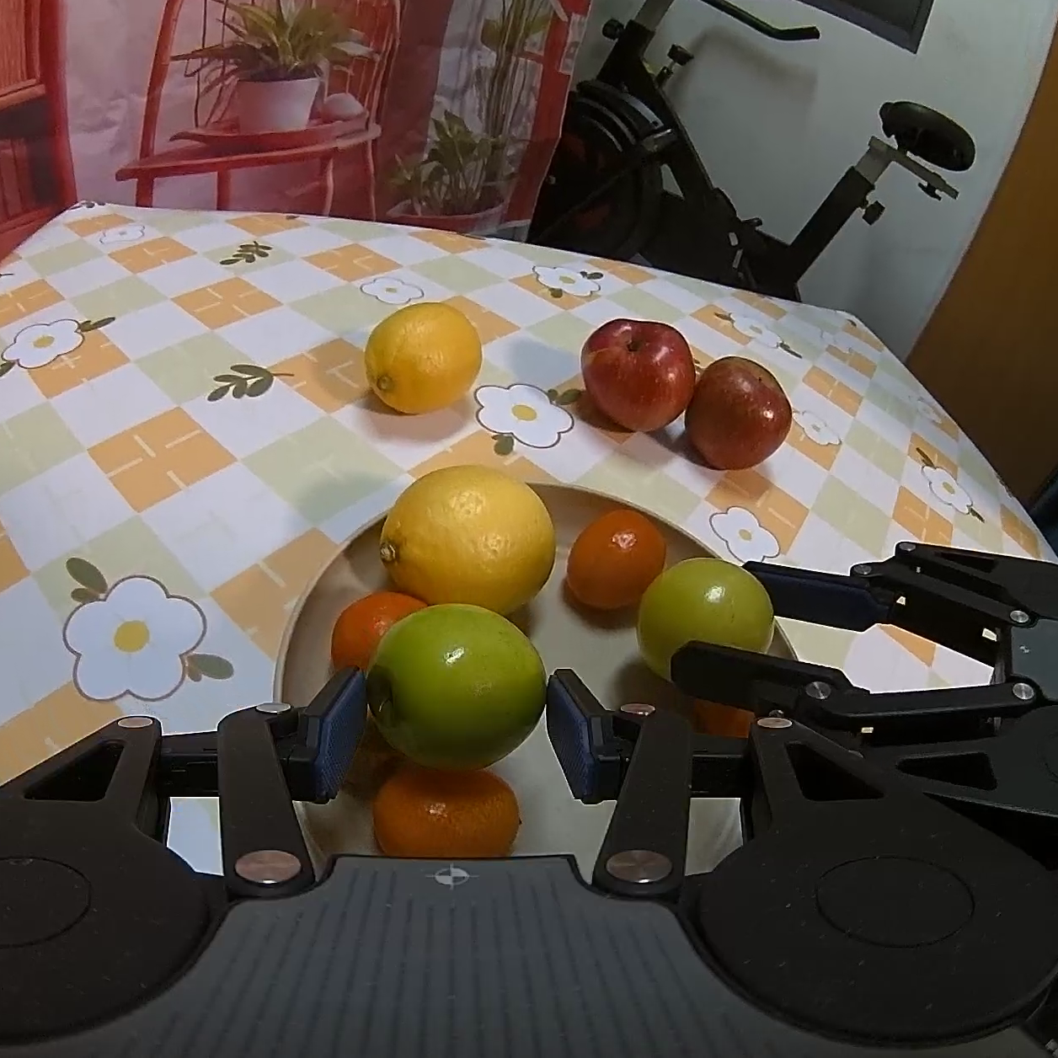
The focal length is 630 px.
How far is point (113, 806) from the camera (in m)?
0.07
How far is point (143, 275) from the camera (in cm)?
38.4
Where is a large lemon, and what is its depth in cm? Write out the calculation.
Pixel: (468, 541)
Edge pixels: (381, 525), (556, 548)
Apparent span = sqrt((556 - 381)^2 + (548 - 525)^2) = 177 px
Physical span: about 6.1 cm
Distance = focal length * physical span / apparent span = 630 * 6.1 / 177 = 21.7 cm
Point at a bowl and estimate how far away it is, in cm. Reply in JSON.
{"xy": [298, 638], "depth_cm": 19.8}
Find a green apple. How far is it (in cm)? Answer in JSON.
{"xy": [456, 686], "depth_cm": 13.7}
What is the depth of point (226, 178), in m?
0.76
